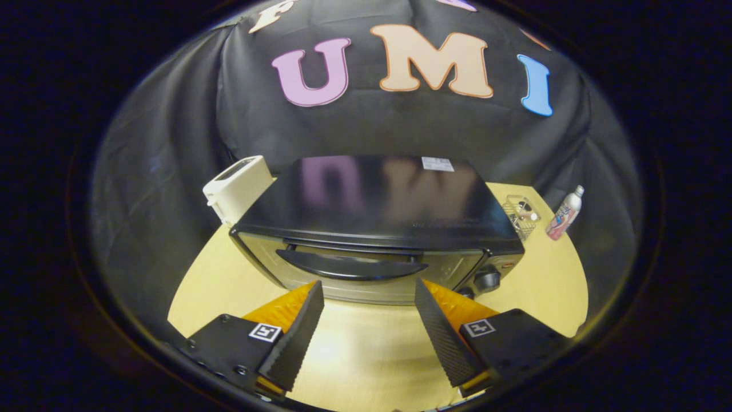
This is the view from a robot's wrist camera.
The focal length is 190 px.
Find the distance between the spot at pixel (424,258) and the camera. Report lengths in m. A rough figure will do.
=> ~0.15 m
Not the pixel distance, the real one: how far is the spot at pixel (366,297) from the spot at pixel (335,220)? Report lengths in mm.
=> ~148 mm
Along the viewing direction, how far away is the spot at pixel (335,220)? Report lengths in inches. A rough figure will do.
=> ~7 in
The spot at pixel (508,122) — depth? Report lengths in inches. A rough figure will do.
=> ~17 in
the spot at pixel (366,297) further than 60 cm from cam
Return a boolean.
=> false
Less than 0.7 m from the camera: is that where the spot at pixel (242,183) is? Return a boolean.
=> true
